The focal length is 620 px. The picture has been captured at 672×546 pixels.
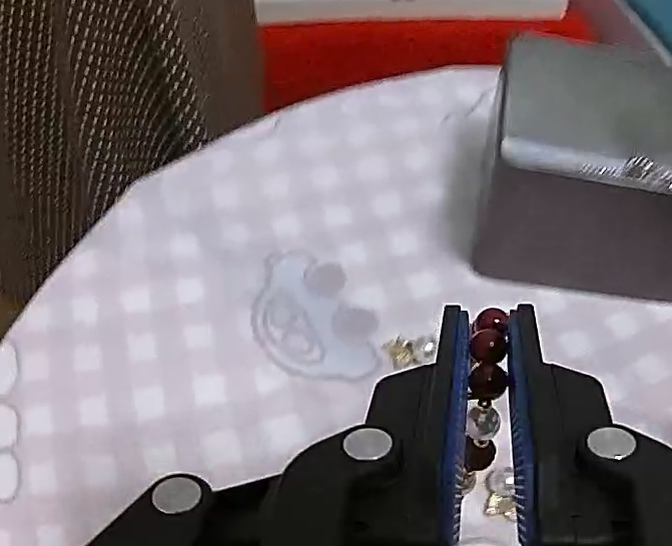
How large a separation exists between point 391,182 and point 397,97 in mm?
66

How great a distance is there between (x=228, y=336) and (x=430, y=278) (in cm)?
8.8

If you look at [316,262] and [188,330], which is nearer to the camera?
[188,330]

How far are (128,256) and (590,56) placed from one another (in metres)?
0.23

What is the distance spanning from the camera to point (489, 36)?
1040 mm

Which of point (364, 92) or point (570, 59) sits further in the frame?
point (364, 92)

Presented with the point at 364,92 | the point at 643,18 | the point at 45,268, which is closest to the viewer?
the point at 364,92

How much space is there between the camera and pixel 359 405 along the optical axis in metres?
0.23

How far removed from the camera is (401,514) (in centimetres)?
7.4

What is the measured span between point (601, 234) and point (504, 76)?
7.9 centimetres

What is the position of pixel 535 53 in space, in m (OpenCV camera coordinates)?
(0.091, -0.102, 0.262)

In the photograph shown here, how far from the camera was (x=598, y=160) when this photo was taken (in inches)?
11.78

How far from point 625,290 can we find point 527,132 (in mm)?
103

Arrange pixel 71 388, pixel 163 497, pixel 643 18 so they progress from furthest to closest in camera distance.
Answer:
pixel 643 18
pixel 71 388
pixel 163 497

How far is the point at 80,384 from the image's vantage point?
230 millimetres

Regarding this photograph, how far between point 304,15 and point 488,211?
90.9cm

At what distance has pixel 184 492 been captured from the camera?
0.07 m

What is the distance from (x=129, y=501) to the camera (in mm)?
203

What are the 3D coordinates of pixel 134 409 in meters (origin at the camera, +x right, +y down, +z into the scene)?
(-0.079, 0.053, 0.225)

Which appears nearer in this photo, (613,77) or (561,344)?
(561,344)

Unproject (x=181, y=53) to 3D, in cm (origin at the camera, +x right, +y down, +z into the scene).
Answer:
(-15.6, -20.1, 55.5)

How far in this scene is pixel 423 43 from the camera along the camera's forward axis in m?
1.04

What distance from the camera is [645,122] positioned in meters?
0.28
